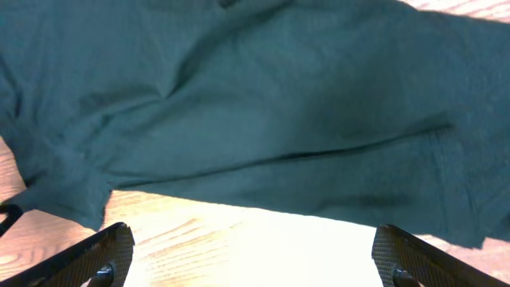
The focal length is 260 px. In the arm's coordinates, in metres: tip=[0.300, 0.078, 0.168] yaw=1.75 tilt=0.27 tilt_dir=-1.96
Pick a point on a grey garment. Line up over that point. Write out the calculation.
Grey garment: pixel (311, 107)
Spot straight below the gripper: (293, 129)
Offset right in the image ≈ 0.015 m
Offset up in the image ≈ 0.023 m
Image right, in the arm's axes = (cos(yaw), sin(yaw)) = (cos(1.75), sin(1.75)) = (-0.178, 0.984)
Image up, in the arm's axes = (-sin(yaw), cos(yaw)) = (-0.984, -0.178)
Move = offset right × image right + offset up × image up = 0.015 × (-0.178, 0.984) + 0.023 × (-0.984, -0.178) = (-0.025, 0.011) m
Goal = tip + move = (0.300, 0.078) + (-0.025, 0.011) = (0.275, 0.089) m
Length of the move = √((-0.025)² + 0.011²) = 0.027 m
Lined up before the move (within 0.02 m)? 0.027 ≥ 0.02, so no
